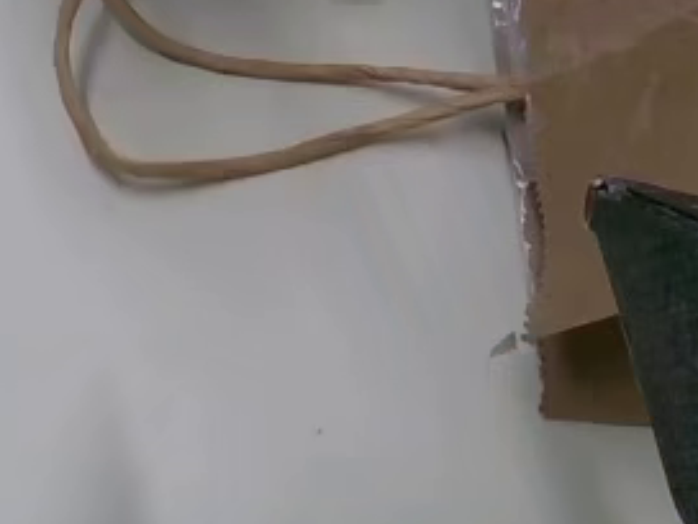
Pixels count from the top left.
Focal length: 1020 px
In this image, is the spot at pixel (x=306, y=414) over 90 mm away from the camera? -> Yes.
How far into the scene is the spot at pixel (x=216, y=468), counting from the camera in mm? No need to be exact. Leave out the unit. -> 173
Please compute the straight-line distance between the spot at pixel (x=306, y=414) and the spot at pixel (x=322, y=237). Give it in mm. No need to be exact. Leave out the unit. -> 35
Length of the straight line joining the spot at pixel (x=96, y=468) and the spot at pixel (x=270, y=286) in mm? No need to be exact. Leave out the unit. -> 45
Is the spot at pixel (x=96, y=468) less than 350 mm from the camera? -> Yes.
